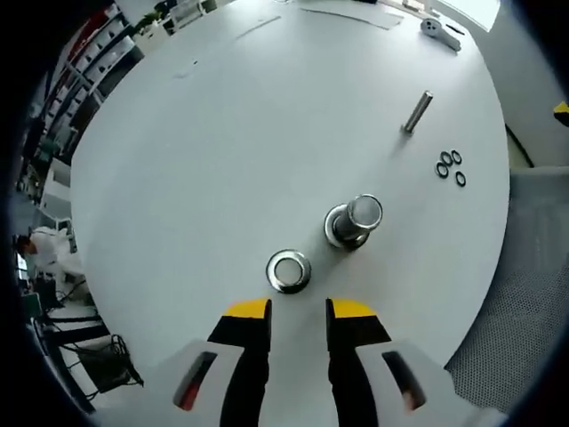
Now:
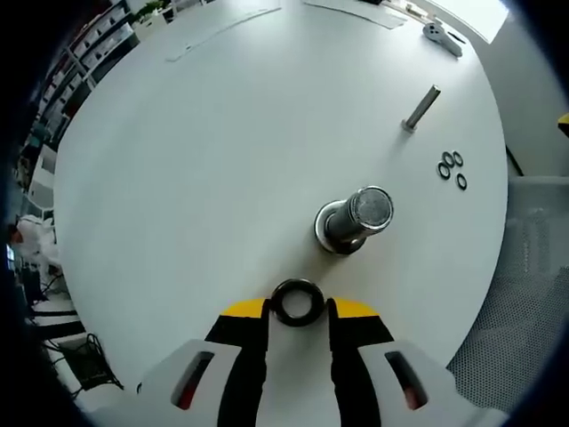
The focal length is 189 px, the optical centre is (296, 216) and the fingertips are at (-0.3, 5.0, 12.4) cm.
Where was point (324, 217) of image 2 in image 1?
[331, 219]
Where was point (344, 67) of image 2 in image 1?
[343, 74]
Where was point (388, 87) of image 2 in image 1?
[386, 92]
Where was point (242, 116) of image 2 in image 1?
[250, 129]
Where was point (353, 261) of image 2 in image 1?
[358, 256]
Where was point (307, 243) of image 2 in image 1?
[316, 241]
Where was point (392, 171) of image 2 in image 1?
[391, 173]
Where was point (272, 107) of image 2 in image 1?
[278, 119]
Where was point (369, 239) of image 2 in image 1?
[370, 236]
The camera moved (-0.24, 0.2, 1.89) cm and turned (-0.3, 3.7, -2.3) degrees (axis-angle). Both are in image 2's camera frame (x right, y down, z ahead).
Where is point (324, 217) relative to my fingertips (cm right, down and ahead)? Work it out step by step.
In image 1: (331, 219)
Lens distortion: small
With the camera's turn undone = (331, 219) rotated by (0.3, -3.7, 2.3) degrees = (318, 219)
Disparity in x = 318 - 324 = -6 px, too small to triangulate
Estimated depth ≈ 13.1 cm
Right of the camera = (x - centre x) · depth / focal length = (324 - 296) · 13.1 / 189 = 1.9 cm
Down from the camera = (y - centre y) · depth / focal length = (217 - 216) · 13.1 / 189 = 0.1 cm
From the fingertips = (right, down, depth) - fingertips = (1.9, 0.1, 13.1) - (-0.3, 5.0, 12.4) = (2.2, -4.9, 0.7) cm
Would closing now pinch that exact spot? no
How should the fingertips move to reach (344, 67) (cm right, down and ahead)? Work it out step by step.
In image 1: (343, 74)
Lens distortion: too large to triangulate
Estimated depth ≈ 17.6 cm
Right of the camera ≈ 6.0 cm
Down from the camera ≈ -18.6 cm
From the fingertips = (right, down, depth) - fingertips = (6.0, -18.6, 17.6) - (-0.3, 5.0, 12.4) = (6.3, -23.6, 5.2) cm
Would closing now pinch that exact spot? no
